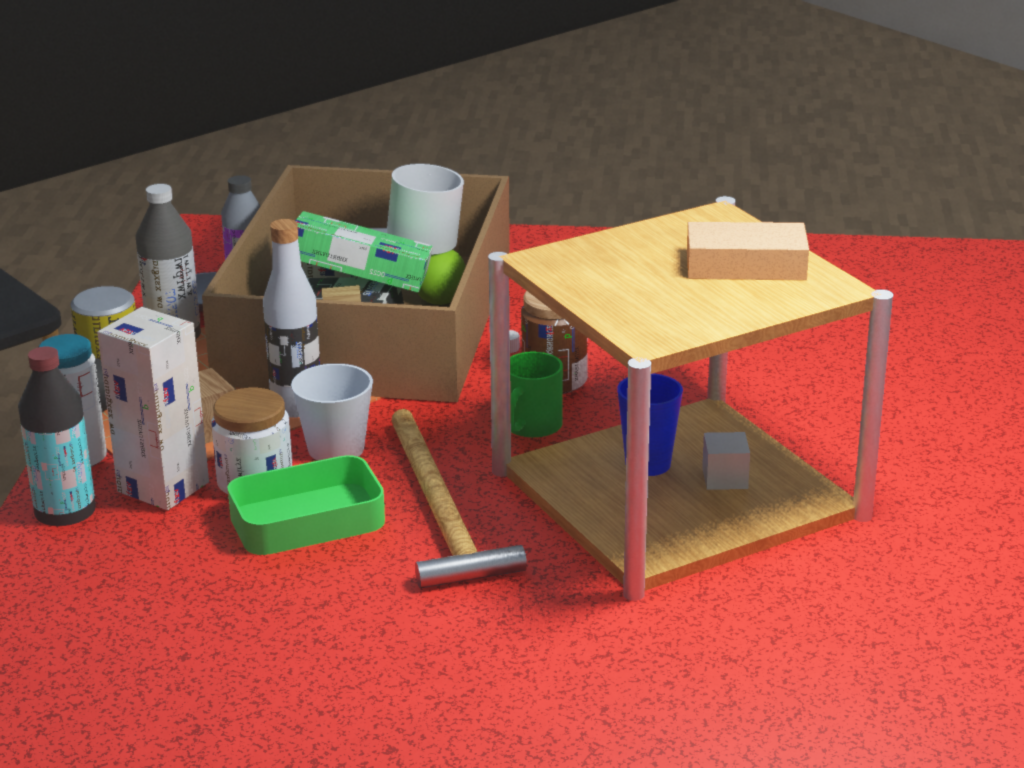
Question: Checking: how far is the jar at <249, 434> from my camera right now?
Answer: about 207 cm

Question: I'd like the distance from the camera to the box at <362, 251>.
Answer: about 236 cm

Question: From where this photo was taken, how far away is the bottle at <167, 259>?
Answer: about 237 cm

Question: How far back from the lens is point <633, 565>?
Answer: about 192 cm

